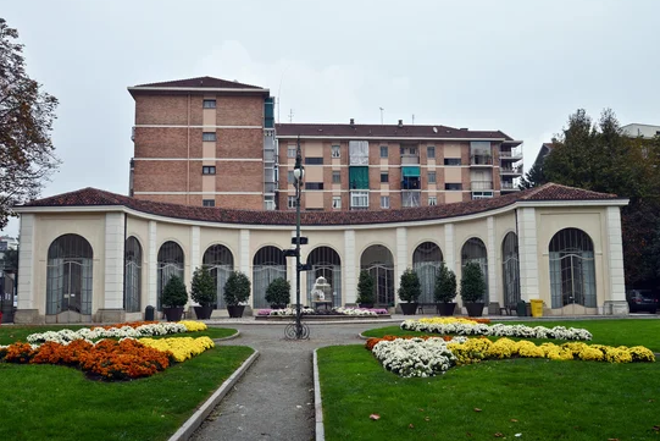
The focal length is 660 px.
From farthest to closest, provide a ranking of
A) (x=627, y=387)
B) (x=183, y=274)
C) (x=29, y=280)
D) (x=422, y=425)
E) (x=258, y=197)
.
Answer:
(x=258, y=197) → (x=183, y=274) → (x=29, y=280) → (x=627, y=387) → (x=422, y=425)

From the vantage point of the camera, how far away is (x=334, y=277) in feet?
136

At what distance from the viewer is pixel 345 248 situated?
135 ft

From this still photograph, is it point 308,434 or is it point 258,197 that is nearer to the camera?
point 308,434

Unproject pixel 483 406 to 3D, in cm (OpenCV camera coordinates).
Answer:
(228, 275, 982)

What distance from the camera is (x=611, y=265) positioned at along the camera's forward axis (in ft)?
106

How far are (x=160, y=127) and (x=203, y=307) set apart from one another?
78.7ft

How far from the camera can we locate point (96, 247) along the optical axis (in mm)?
31957

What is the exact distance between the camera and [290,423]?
10.4 metres

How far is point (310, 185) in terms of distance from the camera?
67.2 m

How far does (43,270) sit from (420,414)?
27.0m

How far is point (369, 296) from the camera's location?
38.4 m

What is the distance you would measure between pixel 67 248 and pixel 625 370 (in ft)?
88.7

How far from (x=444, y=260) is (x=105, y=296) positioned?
19.0 m

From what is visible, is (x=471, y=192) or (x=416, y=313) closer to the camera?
(x=416, y=313)

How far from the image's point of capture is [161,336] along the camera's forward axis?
69.6ft

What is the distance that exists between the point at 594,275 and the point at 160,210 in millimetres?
22762

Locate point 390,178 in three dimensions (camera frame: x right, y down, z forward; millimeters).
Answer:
(6336, -4311, 68622)

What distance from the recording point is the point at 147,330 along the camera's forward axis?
70.0 ft

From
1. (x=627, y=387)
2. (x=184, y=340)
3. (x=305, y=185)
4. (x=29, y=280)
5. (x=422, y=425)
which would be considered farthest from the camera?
(x=305, y=185)

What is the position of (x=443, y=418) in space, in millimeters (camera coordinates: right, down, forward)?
(1567, 2729, 9141)

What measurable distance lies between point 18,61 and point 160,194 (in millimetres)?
24135

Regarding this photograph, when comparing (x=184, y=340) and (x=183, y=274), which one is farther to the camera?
(x=183, y=274)
